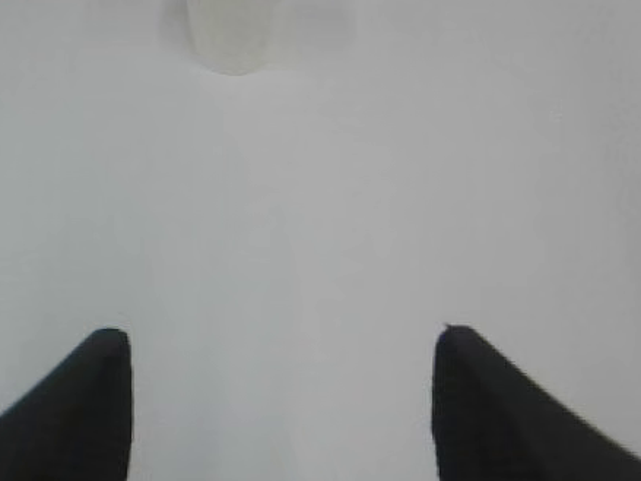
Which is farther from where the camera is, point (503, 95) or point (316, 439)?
point (503, 95)

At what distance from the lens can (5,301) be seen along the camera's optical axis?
378 millimetres

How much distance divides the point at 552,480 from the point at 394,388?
306 mm

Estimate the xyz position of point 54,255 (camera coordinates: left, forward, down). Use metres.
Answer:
(0.149, 0.397, 0.008)

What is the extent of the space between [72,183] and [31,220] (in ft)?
0.11

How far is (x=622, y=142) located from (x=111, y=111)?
0.34 m

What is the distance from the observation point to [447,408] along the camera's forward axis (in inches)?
4.55

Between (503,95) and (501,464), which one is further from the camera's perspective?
(503,95)

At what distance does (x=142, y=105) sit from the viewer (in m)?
0.46

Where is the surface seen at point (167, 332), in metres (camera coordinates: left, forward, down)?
(0.082, 0.382, 0.049)

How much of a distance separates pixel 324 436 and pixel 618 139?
29.2 cm

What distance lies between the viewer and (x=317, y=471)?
35.7cm

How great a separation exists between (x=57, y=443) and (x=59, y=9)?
481 mm

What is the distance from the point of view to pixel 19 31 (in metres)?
0.48

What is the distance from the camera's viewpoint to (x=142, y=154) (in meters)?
0.44

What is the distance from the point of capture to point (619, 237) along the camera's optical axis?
45.7 centimetres

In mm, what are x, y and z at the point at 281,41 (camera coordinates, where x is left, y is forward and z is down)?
(28, 514, -144)

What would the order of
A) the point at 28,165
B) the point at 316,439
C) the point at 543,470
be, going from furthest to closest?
the point at 28,165 > the point at 316,439 > the point at 543,470

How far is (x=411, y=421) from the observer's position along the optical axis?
1.232 ft

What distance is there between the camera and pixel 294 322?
39.6 cm

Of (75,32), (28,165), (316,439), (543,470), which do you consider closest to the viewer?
(543,470)

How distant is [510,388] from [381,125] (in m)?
0.39
